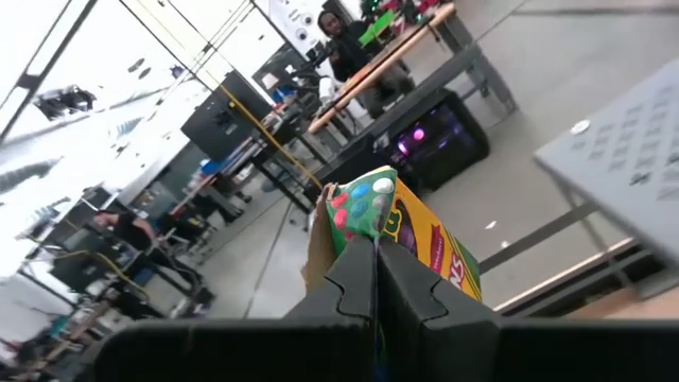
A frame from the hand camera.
**Question:** Depth of the yellow crayon packet near (408,230) from the viewer, in m? Just the number.
**Answer:** 0.1

**Question:** Depth of point (308,148) from the viewer, in m? Just the number.
**Answer:** 3.1

**Question:** Depth of point (82,132) from the viewer, in m? Just the number.
**Answer:** 4.2

**Question:** Depth of point (468,100) from the viewer, in m? Just the number.
**Answer:** 2.7

**Question:** Depth of point (69,216) from the viewer, in m? Just the number.
**Answer:** 4.3

**Question:** Depth of point (201,229) from the viewer, in m? Just the number.
**Answer:** 5.3

**Question:** For this image, determine the depth of point (456,41). In m, please. Just the number.
**Answer:** 2.2

**Question:** distance the yellow crayon packet near (408,230) and point (456,41)
In m, please. Just the number.
**Answer:** 2.5

